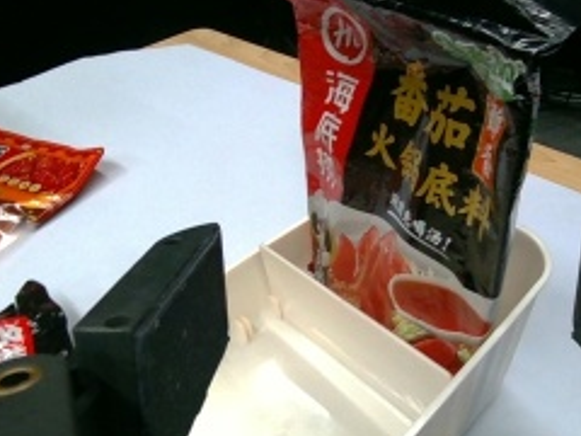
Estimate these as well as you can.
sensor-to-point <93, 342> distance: 6.8cm
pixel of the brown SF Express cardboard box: brown SF Express cardboard box not visible
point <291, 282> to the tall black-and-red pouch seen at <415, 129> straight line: 11.3cm
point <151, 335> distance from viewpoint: 6.9cm
